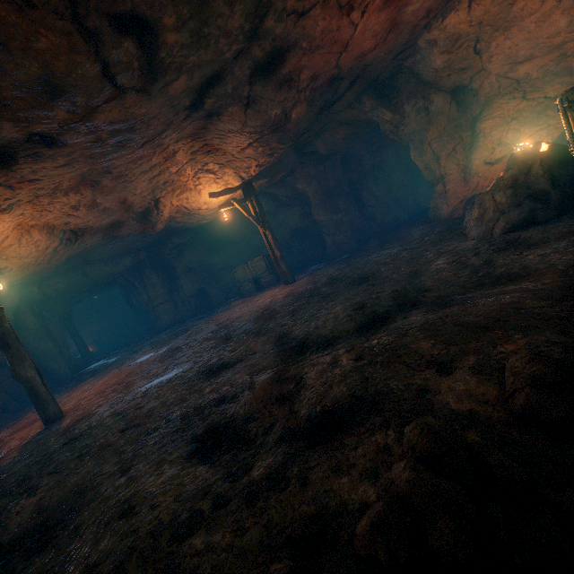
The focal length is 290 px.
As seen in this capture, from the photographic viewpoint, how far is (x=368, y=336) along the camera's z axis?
11.0 ft

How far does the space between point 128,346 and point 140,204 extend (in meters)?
11.6

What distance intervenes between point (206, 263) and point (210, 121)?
44.5ft

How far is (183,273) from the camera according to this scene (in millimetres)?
18828

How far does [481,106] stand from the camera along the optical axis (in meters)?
8.53

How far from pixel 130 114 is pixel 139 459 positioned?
5.43 metres

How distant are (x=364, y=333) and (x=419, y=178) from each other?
18920mm

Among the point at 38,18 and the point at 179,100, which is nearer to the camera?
the point at 38,18

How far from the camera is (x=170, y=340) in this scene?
11.6 metres

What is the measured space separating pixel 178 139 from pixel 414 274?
279 inches

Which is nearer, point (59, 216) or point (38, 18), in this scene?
point (38, 18)

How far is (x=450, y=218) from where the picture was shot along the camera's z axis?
31.6ft

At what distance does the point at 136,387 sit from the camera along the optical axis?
20.0 feet

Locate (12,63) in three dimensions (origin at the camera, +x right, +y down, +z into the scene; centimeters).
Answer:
(-310, -252, 323)

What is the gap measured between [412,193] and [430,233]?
10.9 metres

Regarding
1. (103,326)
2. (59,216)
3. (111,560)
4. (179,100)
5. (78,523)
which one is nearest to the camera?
(111,560)

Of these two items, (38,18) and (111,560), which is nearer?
(111,560)

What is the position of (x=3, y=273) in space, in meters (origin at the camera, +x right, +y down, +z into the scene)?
(-9.55, -0.47, 9.66)

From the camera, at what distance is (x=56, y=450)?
4.08 m

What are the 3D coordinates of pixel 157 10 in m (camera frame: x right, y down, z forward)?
(-1.63, -3.48, 3.61)

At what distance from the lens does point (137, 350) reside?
44.0ft

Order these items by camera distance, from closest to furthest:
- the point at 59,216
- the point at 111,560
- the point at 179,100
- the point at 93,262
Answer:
the point at 111,560 < the point at 179,100 < the point at 59,216 < the point at 93,262

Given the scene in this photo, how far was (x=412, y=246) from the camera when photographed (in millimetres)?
8227
